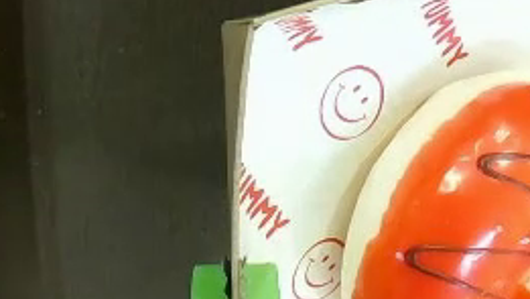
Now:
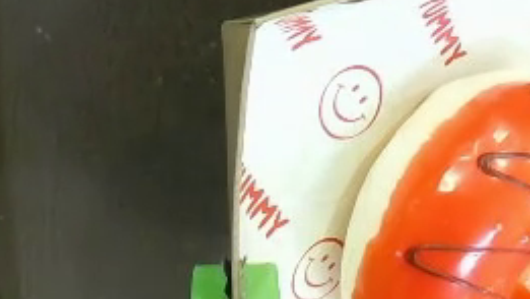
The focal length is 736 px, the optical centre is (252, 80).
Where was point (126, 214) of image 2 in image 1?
[166, 102]
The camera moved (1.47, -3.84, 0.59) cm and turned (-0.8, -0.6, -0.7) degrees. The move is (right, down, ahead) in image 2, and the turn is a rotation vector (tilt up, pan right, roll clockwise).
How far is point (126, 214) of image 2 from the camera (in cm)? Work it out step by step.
Match in image 1: (166, 102)
Lens distortion: small
Corrected for the turn = (166, 102) rotated by (0.8, 0.6, 0.7) degrees = (174, 91)
Disparity in y = 91 - 214 = -123 px
Pixels from centre = 91 - 80 = 11 px
Depth = (focal length * move down - pixels from centre * move ahead) / disparity = (736 * (-3.84) - 11 * 0.59) / (-123) = (-2826.24 - 6.49) / (-123) = -2832.73 / (-123) = 23.0 cm
